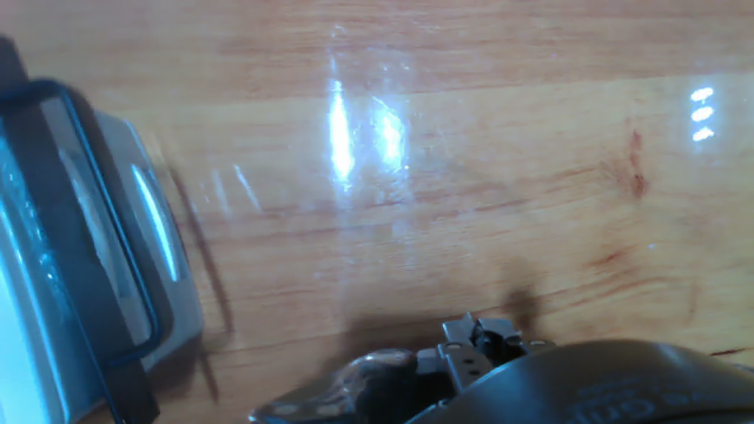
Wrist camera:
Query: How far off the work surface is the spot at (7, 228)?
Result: Its height is 19.5 cm.
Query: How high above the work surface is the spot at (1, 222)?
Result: It's 19.6 cm up.
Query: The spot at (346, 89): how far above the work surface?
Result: It's 0.0 cm up.
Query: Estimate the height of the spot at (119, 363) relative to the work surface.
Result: Its height is 16.5 cm.
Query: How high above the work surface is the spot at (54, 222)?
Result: It's 17.1 cm up.
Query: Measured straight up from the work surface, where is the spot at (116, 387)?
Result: It's 16.9 cm up.
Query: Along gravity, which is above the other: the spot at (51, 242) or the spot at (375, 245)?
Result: The spot at (51, 242) is higher.
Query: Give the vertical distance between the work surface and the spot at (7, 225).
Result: Its height is 19.5 cm.
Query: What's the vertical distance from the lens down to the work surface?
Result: It's 40.0 cm up.
